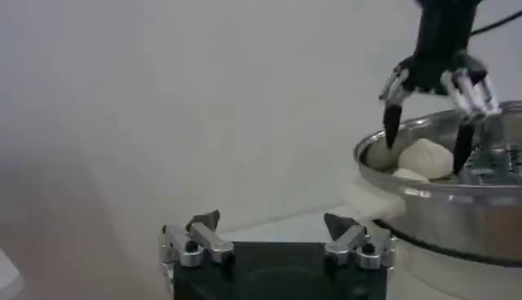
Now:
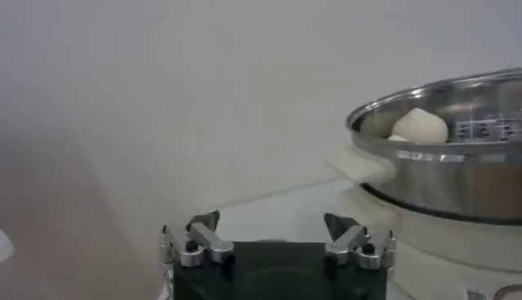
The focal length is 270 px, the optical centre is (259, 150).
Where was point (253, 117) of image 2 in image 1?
[259, 143]
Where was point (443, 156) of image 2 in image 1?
[451, 196]
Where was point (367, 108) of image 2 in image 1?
[373, 137]
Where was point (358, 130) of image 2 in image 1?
[365, 160]
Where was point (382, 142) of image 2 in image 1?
[390, 177]
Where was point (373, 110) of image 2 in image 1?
[379, 139]
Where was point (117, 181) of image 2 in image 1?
[124, 205]
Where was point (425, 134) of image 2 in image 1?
[432, 165]
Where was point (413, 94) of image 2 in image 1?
[419, 123]
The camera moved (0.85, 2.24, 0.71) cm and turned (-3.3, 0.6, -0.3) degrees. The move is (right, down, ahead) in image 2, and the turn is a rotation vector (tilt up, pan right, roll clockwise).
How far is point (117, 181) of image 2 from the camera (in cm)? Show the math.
Same point in image 1: (124, 205)
Lens distortion: small
Corrected for the turn = (124, 205) rotated by (3.3, -0.6, 0.3) degrees = (122, 189)
Parallax in y = 189 - 181 = 8 px, too small to triangulate
Depth ≈ 69.8 cm
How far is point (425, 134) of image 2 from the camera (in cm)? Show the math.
Same point in image 1: (432, 165)
Lens distortion: small
Corrected for the turn = (432, 165) rotated by (3.3, -0.6, 0.3) degrees = (428, 150)
Parallax in y = 150 - 134 = 16 px
Pixels from centre = 150 - 150 = 0 px
Depth = (focal length · move down - pixels from centre · move ahead) / parallax = (270 · 2.24 - 0 · 0.71) / 16 = (604.8 - 0) / 16 = 604.8 / 16 = 37.8 cm
